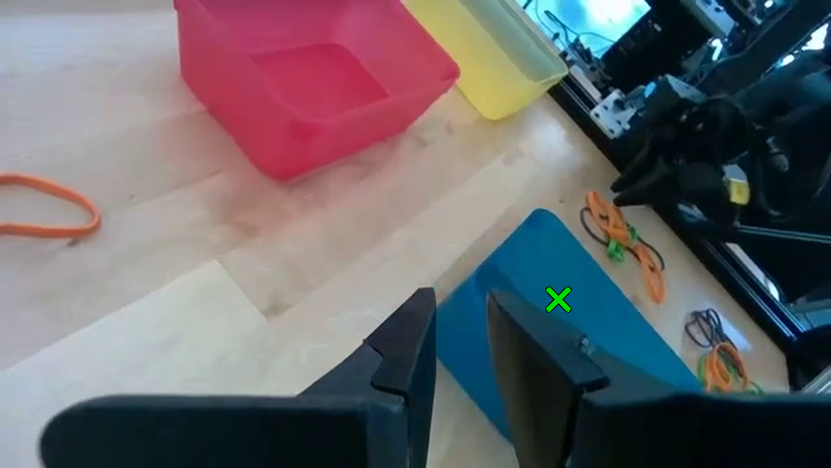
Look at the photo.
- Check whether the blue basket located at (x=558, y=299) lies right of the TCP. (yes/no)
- yes
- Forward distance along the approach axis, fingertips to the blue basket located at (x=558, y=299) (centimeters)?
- 20.7 cm.
